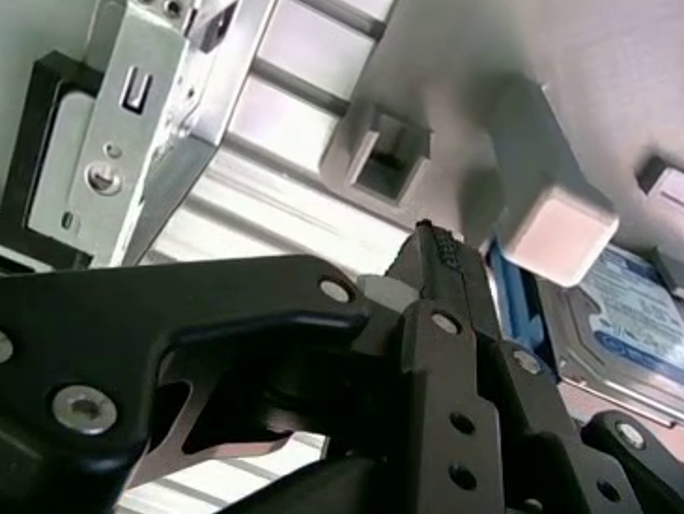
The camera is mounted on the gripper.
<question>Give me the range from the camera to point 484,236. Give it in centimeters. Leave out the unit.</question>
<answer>33.9</answer>
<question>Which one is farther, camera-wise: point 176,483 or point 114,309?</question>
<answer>point 176,483</answer>
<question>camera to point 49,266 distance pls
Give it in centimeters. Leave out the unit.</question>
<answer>21.9</answer>
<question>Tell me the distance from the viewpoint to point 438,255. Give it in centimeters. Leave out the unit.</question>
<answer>15.4</answer>
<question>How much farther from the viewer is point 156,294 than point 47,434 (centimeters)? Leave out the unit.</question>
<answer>2.6</answer>
